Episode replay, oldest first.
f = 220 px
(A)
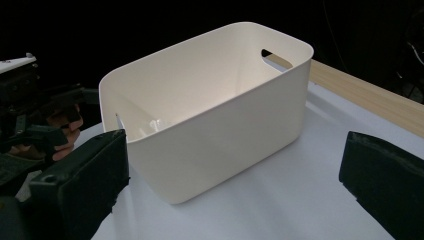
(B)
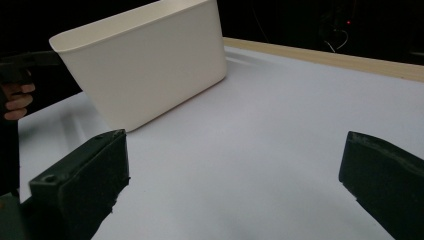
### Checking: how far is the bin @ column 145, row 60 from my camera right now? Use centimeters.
Approximately 30.8 cm.

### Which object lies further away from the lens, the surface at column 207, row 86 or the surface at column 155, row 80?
The surface at column 207, row 86 lies farther out.

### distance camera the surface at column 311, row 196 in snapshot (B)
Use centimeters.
The surface at column 311, row 196 in snapshot (B) sits about 20.5 cm away.

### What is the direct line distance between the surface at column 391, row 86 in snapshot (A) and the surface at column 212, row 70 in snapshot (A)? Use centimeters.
Just about 127.6 cm.

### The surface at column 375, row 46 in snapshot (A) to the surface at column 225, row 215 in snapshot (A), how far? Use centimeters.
Around 135.8 cm, point to point.

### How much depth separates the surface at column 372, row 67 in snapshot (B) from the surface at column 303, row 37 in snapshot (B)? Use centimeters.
It's 99.9 cm farther away.

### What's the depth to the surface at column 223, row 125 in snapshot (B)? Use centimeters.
Its depth is about 31.9 cm.

